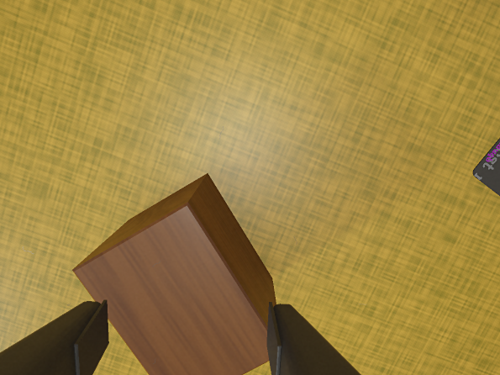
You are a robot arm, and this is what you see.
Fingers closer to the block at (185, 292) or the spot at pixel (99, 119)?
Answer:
The block at (185, 292).
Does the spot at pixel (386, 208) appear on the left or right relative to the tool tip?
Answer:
Right.
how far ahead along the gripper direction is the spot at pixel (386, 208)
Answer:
~4.1 inches.
